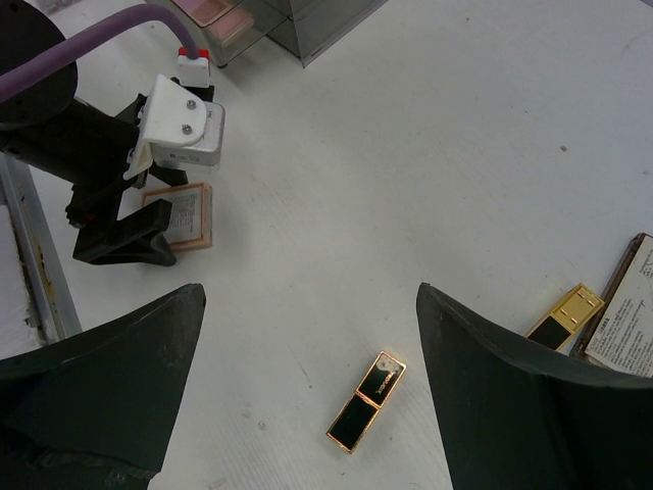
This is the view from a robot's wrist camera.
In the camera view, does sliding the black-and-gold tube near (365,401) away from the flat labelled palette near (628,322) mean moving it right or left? Left
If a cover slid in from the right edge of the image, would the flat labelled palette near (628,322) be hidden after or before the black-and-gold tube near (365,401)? Before
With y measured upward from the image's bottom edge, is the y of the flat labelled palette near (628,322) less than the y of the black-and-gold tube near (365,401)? No
